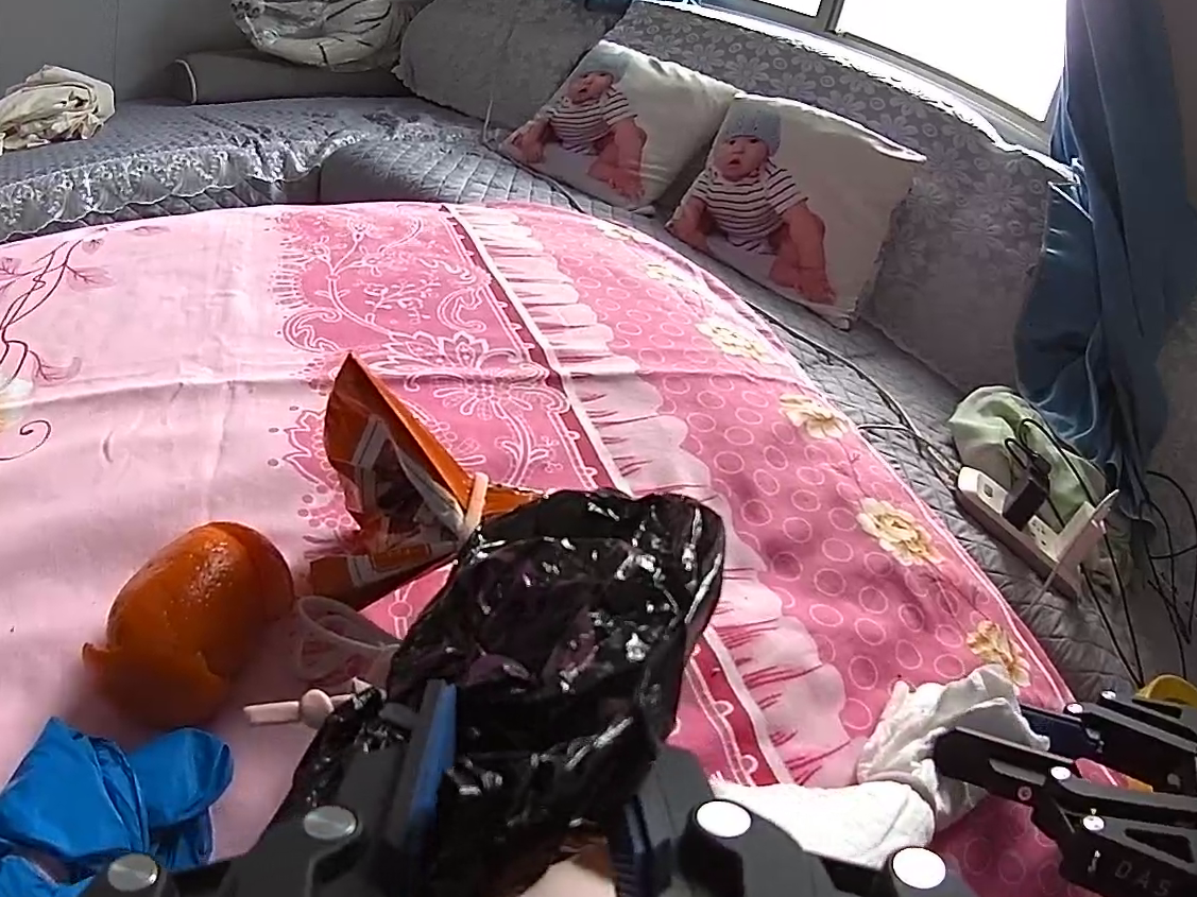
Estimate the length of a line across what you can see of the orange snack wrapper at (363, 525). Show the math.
Actual size ≈ 6.0 cm
Endpoints: (311, 594), (432, 436)
Size in pixels = √((432 − 311)² + (594 − 436)²) = 199 px
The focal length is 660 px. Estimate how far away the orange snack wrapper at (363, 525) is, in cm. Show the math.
Depth = focal length × actual size / size in pixels = 660 × 6.0 / 199 = 19.9 cm
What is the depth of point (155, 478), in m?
0.223
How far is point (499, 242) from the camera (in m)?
0.423
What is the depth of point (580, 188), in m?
1.129
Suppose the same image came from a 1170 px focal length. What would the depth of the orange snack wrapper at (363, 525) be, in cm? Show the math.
Depth = focal length × actual size / size in pixels = 1170 × 6.0 / 199 = 35.3 cm
